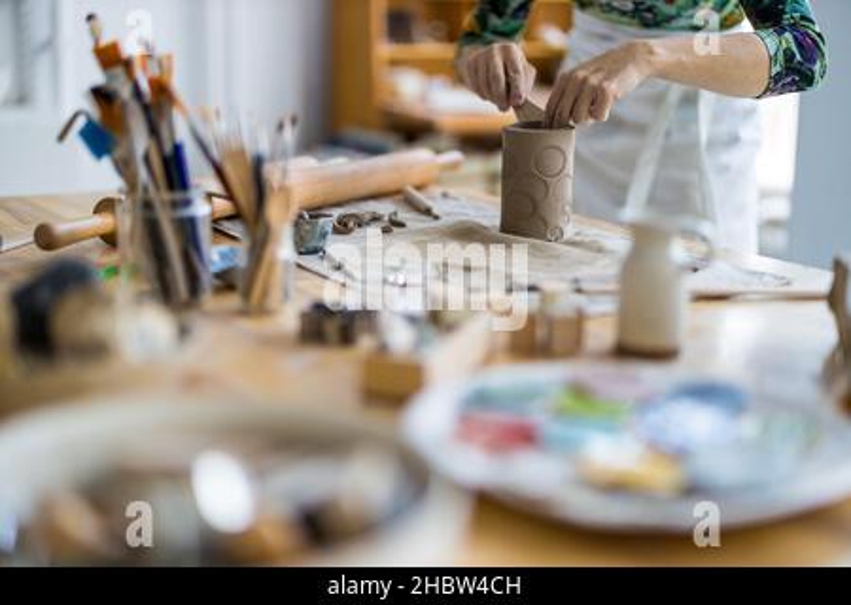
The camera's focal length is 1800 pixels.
**Question:** What is the real-world size of the small white vase at (653,293) at its longest (cm)? Tell me briefly.
**Answer:** Around 11 cm long.

**Question:** Would a ruler show the ceramic vase with dots at (538,182) as wider than 4.4 cm?
**Answer:** yes

**Question:** How wide is the small white vase at (653,293) where the fingers would close on it (cm)? Tell me briefly.
**Answer:** Looks like 6 cm.

